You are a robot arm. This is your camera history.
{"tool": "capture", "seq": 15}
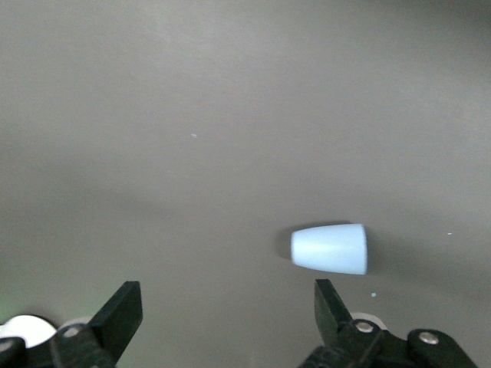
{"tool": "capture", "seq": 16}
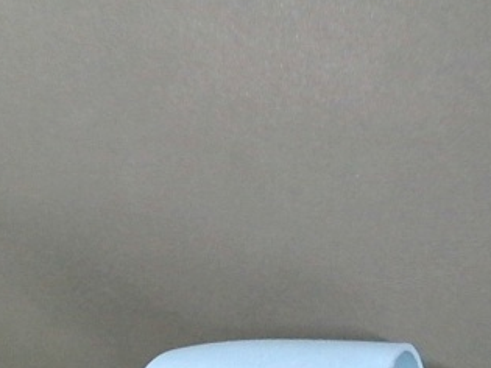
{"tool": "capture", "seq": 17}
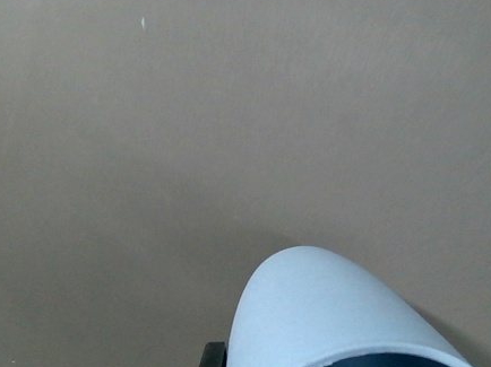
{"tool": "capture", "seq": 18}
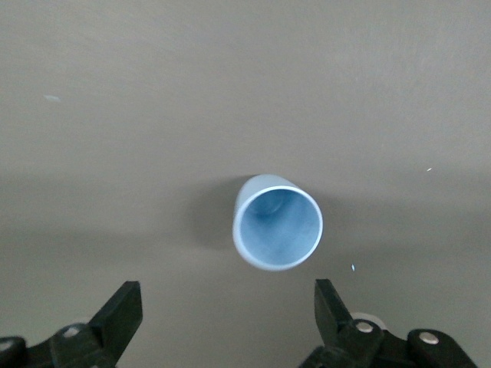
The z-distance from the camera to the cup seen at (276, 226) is 0.34 metres.
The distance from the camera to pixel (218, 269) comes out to 0.38 metres.
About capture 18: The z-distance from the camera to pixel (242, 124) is 0.33 metres.
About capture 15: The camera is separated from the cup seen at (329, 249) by 0.45 metres.
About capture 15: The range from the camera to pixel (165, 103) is 0.49 metres.
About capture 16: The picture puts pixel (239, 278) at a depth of 0.28 metres.
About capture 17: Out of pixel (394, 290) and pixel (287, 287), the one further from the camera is pixel (394, 290).
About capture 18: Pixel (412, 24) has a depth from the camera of 0.32 metres.
